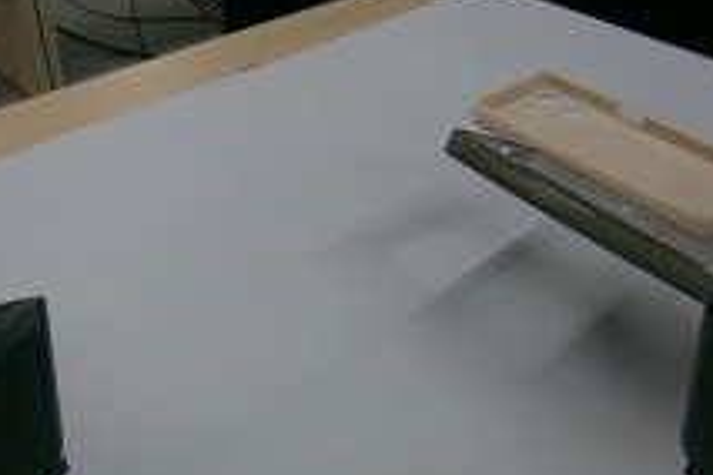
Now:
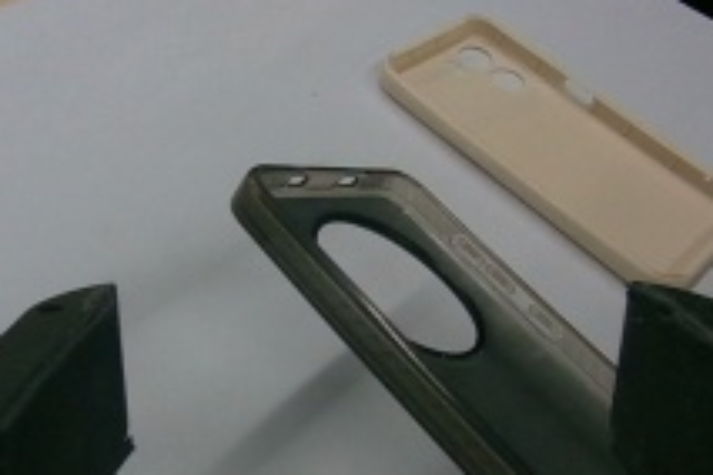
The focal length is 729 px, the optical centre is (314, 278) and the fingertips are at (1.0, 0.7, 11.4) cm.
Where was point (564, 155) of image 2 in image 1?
[624, 156]
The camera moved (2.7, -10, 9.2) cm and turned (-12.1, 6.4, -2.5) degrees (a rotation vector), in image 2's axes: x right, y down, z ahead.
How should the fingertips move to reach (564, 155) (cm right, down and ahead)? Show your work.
Match in image 1: (624, 156)
Lens distortion: small
Without the rotation = (624, 156) rotated by (12.1, -6.4, 2.5) degrees = (555, 11)
Parallax in y = 11 - 155 = -144 px
Pixels from centre = 11 - 278 = -267 px
Depth = (focal length · move down - pixels from centre · move ahead) / parallax = (729 · (-10) - (-267) · 9.2) / (-144) = (-7290 - (-2456.4)) / (-144) = -4833.6 / (-144) = 33.6 cm
Right of the camera = (x - centre x) · depth / focal length = (564 - 314) · 33.6 / 729 = 11.5 cm
Down from the camera = (y - centre y) · depth / focal length = (155 - 278) · 33.6 / 729 = -5.7 cm
Offset = (right, down, depth) - fingertips = (11.5, -5.7, 33.6) - (1.0, 0.7, 11.4) = (10.5, -6.4, 22.2) cm
Would the fingertips close on that exact spot? no
